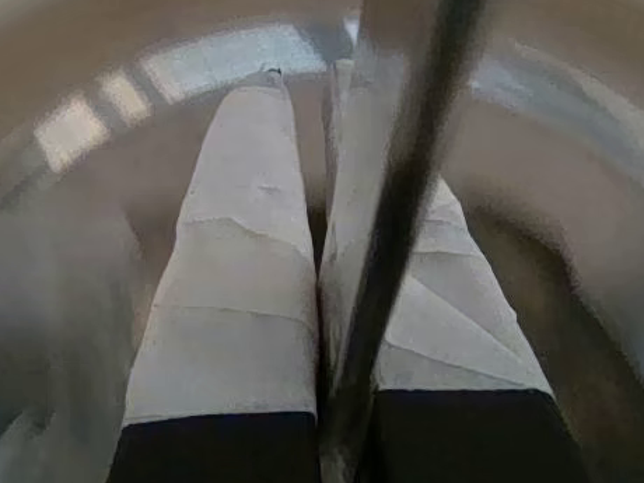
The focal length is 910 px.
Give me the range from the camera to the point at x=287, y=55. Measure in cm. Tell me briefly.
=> The depth of the point at x=287, y=55 is 26.7 centimetres.
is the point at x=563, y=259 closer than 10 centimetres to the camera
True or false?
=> false
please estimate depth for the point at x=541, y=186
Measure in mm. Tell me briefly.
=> The distance between the lens and the point at x=541, y=186 is 271 millimetres.
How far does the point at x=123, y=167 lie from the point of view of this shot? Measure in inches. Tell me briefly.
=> Relative to the camera, the point at x=123, y=167 sits at a depth of 10.0 inches.
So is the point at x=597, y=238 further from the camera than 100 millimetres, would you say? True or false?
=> true
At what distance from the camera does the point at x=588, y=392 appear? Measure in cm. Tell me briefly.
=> In this image, the depth of the point at x=588, y=392 is roughly 25.1 centimetres.
